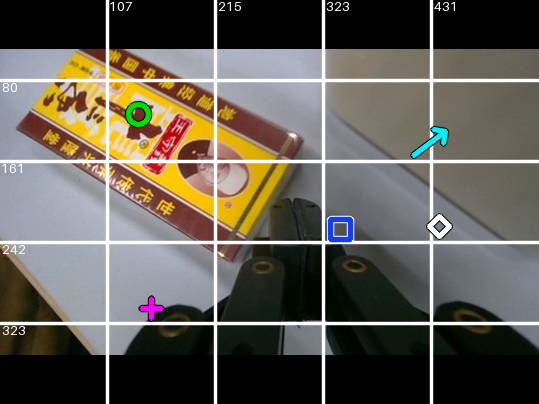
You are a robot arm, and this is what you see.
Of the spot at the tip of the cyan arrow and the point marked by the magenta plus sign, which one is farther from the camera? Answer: the point marked by the magenta plus sign
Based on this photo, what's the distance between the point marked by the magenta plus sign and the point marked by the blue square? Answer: 96 mm
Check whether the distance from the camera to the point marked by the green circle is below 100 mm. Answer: no
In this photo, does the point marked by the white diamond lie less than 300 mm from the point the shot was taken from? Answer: yes
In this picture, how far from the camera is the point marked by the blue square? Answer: 129 mm
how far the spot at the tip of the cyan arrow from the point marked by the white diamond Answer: 55 mm
